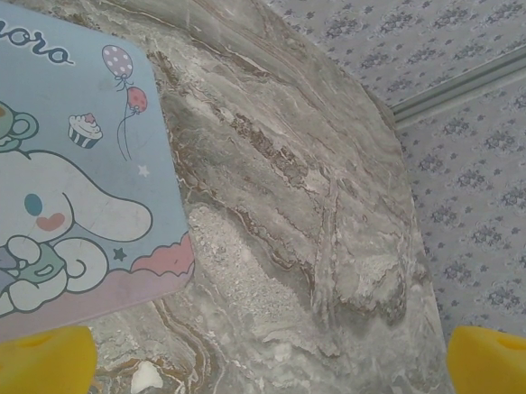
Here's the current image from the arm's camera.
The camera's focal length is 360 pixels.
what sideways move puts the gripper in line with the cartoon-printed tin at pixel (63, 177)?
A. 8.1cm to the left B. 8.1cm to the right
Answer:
A
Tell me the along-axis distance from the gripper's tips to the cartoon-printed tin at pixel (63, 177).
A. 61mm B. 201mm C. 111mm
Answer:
A
